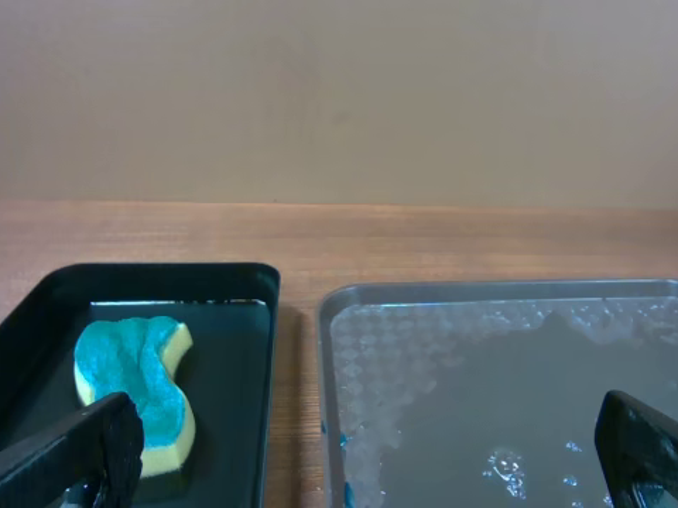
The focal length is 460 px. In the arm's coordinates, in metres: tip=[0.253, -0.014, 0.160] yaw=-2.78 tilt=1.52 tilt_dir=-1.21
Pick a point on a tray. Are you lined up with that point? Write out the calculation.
Tray: pixel (6, 395)
Where the gripper would land if lowered straight down: below the image
Offset right in the image ≈ -0.230 m
Offset up in the image ≈ 0.151 m
Image right, in the arm's axes = (cos(yaw), sin(yaw)) = (cos(-2.78), sin(-2.78)) = (-0.935, -0.354)
Image up, in the arm's axes = (-sin(yaw), cos(yaw)) = (0.354, -0.935)
Move = offset right × image right + offset up × image up = -0.230 × (-0.935, -0.354) + 0.151 × (0.354, -0.935) = (0.269, -0.060) m
Target = tip + move = (0.253, -0.014) + (0.269, -0.060) = (0.522, -0.074) m
Length of the move = √(0.269² + (-0.060)²) = 0.276 m
Lined up (within 0.02 m)? 0.276 ≥ 0.02, so no
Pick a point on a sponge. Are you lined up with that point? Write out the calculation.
Sponge: pixel (129, 352)
Where the gripper would land if lowered straight down: below the image
Offset right in the image ≈ -0.151 m
Offset up in the image ≈ 0.167 m
Image right, in the arm's axes = (cos(yaw), sin(yaw)) = (cos(-2.78), sin(-2.78)) = (-0.935, -0.354)
Image up, in the arm's axes = (-sin(yaw), cos(yaw)) = (0.354, -0.935)
Move = offset right × image right + offset up × image up = -0.151 × (-0.935, -0.354) + 0.167 × (0.354, -0.935) = (0.200, -0.103) m
Target = tip + move = (0.253, -0.014) + (0.200, -0.103) = (0.453, -0.117) m
Length of the move = √(0.200² + (-0.103)²) = 0.225 m
Lined up (within 0.02 m)? 0.225 ≥ 0.02, so no
